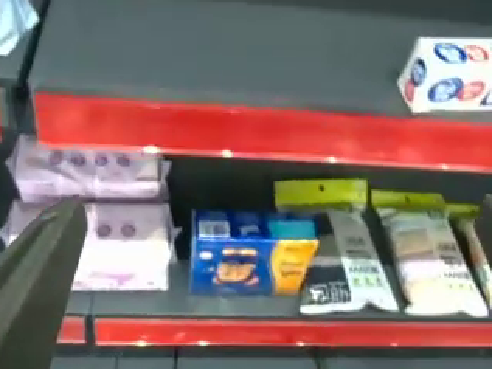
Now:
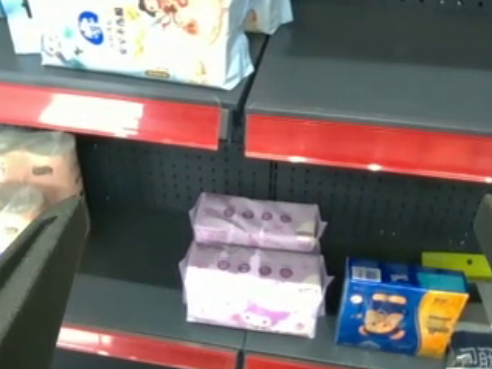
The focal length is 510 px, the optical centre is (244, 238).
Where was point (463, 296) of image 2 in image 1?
[314, 243]
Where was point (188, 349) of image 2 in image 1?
hidden
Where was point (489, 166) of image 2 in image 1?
[335, 145]
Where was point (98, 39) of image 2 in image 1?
out of view
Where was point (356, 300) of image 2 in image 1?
[205, 256]
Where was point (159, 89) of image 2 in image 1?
out of view
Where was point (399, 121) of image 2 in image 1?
[229, 98]
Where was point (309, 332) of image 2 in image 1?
[162, 286]
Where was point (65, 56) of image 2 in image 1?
out of view
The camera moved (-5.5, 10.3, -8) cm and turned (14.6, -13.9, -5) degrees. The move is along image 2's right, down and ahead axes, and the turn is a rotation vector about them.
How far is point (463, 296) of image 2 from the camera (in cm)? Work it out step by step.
Same point in image 1: (314, 243)
Lens distortion: small
Corrected for the turn = (314, 243) rotated by (-14.6, 13.9, 5) degrees = (446, 394)
Parallax in y = 394 - 296 = 98 px
Pixels from centre = 394 - 238 = 156 px
Depth = (focal length × move down - pixels from centre × move ahead) / parallax = (510 × 10.3 - 156 × (-8)) / 98 = (5253 - (-1248)) / 98 = 6501 / 98 = 66.3 cm
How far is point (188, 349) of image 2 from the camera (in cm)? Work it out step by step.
Same point in image 1: hidden, so can't triangulate
Depth by eye ≈ 74.7 cm
